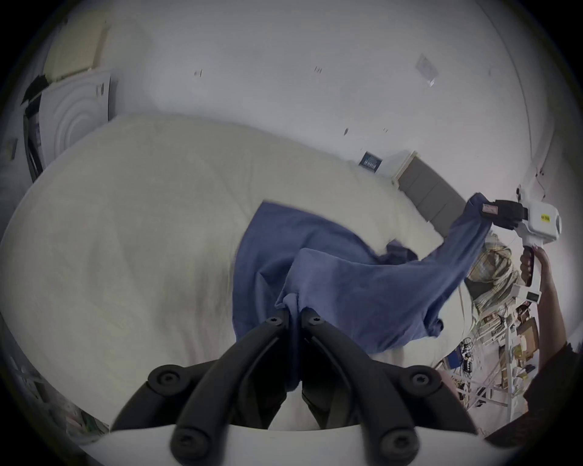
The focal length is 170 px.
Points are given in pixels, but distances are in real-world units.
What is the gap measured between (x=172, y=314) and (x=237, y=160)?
1.538 feet

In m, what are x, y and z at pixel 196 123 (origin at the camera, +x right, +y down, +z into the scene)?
(-0.448, -0.515, 0.626)

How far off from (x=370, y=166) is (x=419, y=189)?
41.2cm

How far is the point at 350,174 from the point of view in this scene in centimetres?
85.0

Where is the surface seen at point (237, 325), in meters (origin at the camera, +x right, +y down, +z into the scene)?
(-0.077, 0.132, 0.218)

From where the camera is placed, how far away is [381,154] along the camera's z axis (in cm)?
111.2

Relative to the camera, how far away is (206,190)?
0.362m

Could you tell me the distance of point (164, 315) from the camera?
7.19 inches

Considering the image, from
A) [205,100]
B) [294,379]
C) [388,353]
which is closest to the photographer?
[294,379]

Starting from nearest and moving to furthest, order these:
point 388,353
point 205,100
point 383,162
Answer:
point 388,353, point 205,100, point 383,162

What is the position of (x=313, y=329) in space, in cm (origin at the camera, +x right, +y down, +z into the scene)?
(1.1, 4.9, 7.9)

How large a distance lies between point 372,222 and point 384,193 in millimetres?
418

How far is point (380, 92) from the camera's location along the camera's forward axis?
0.768m

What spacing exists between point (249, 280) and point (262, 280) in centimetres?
2.1

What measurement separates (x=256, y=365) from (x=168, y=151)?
1.940 ft

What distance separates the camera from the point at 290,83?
2.398ft

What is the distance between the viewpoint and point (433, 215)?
859mm

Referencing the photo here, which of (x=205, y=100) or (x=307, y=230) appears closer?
(x=307, y=230)

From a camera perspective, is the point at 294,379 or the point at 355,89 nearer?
the point at 294,379

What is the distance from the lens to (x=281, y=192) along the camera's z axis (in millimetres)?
470

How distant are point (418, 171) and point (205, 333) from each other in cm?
144.7

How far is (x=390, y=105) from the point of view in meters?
0.828

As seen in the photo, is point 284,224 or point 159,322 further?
point 284,224
